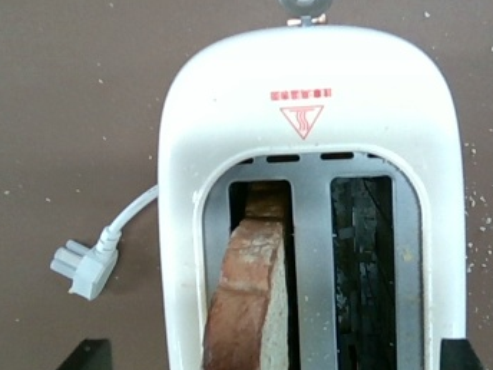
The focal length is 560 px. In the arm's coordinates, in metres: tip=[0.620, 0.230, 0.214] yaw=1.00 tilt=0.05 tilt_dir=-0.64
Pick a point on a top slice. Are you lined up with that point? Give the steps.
Top slice: at (247, 350)
Going straight down, the gripper lands at: (283, 309)
Gap right in the picture ≈ -0.009 m
Gap up in the picture ≈ 0.000 m
Picture right, in the arm's axes = (cos(yaw), sin(yaw)) = (cos(1.00), sin(1.00)) = (0.540, 0.841)
Picture up, in the arm's axes = (-sin(yaw), cos(yaw)) = (-0.841, 0.540)
Move = gap right × picture right + gap up × picture up = -0.009 × (0.540, 0.841) + 0.000 × (-0.841, 0.540) = (-0.005, -0.008) m
Target = tip + move = (0.620, 0.230) + (-0.005, -0.008) = (0.615, 0.222) m
Length of the move = √((-0.005)² + (-0.008)²) = 0.009 m
Lined up (within 0.02 m)? 0.009 < 0.02, so yes
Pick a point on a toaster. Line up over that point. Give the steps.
Toaster: at (308, 98)
Going straight down, the gripper lands at: (283, 309)
Gap right in the picture ≈ 0.010 m
Gap up in the picture ≈ 0.071 m
Picture right, in the arm's axes = (cos(yaw), sin(yaw)) = (cos(1.00), sin(1.00)) = (0.540, 0.841)
Picture up, in the arm's axes = (-sin(yaw), cos(yaw)) = (-0.841, 0.540)
Move = gap right × picture right + gap up × picture up = 0.010 × (0.540, 0.841) + 0.071 × (-0.841, 0.540) = (-0.054, 0.047) m
Target = tip + move = (0.620, 0.230) + (-0.054, 0.047) = (0.566, 0.277) m
Length of the move = √((-0.054)² + 0.047²) = 0.072 m
Lined up before the move (within 0.02 m)? 0.072 ≥ 0.02, so no
